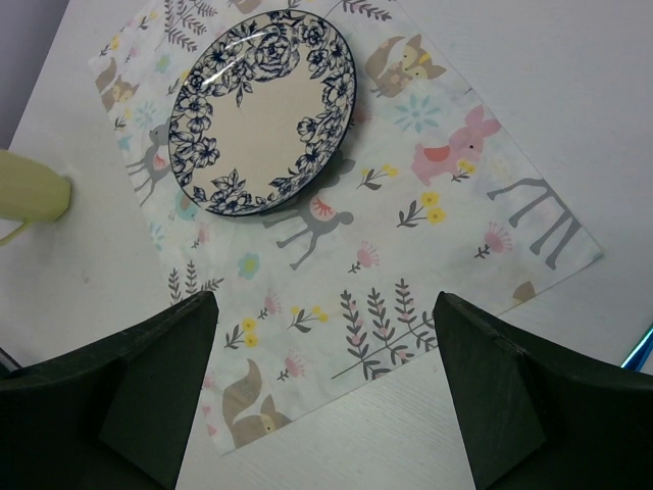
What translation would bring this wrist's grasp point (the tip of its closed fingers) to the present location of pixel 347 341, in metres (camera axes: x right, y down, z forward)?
(0.020, 0.059, 0.180)

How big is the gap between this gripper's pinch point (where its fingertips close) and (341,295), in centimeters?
19.1

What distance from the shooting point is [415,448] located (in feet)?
0.96

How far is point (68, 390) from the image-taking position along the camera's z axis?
0.07 meters

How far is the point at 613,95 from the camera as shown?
0.28m

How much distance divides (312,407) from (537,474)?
275mm

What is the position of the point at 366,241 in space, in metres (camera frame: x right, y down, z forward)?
(0.036, -0.002, 0.337)

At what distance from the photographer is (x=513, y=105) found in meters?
0.31

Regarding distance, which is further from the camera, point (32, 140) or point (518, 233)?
point (32, 140)

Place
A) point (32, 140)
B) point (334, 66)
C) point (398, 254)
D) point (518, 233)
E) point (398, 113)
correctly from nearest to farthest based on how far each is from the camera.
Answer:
point (518, 233) → point (398, 254) → point (398, 113) → point (334, 66) → point (32, 140)

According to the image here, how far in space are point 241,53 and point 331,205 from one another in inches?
8.15

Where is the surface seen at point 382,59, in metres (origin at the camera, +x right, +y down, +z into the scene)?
(0.054, -0.167, 0.364)

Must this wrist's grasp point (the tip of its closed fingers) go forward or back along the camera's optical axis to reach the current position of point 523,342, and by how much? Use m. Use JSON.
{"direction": "back", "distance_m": 0.057}

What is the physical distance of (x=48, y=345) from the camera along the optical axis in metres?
0.49

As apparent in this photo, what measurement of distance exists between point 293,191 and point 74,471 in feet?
0.97

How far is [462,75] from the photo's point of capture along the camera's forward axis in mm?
331

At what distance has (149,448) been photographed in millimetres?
95

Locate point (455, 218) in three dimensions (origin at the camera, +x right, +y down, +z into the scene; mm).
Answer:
(102, -19, 311)

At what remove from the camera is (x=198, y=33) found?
1.566ft

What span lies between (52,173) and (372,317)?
0.45m

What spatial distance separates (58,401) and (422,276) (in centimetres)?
27.7

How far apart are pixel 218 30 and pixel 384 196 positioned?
296mm

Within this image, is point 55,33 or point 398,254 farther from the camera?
point 55,33

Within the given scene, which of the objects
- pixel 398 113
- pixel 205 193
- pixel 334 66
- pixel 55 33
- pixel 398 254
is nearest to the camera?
pixel 398 254

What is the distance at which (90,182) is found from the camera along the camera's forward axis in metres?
0.51

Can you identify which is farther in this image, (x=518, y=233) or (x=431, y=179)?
(x=431, y=179)

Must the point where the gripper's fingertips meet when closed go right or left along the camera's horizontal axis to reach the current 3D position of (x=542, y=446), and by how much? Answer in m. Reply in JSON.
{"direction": "right", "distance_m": 0.040}
